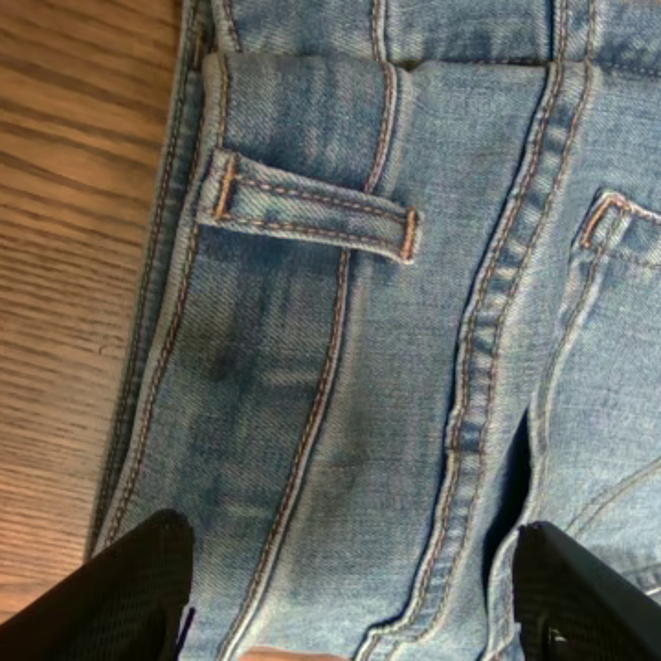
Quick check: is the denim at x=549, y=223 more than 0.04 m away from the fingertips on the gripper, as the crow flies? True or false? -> true
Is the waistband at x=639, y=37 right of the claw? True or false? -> true
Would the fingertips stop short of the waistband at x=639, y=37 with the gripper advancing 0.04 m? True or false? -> true
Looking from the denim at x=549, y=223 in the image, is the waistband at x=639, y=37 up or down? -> up
